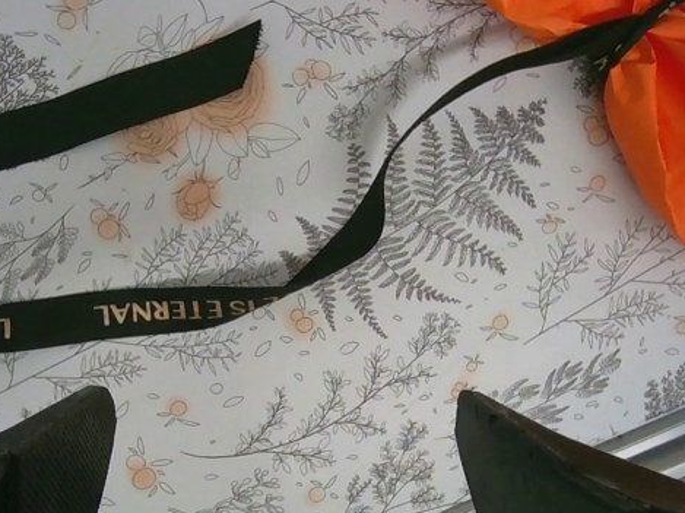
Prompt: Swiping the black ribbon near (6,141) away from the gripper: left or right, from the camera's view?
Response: left

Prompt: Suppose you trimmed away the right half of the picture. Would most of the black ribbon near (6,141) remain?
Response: yes

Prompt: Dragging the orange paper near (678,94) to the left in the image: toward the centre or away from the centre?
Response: toward the centre

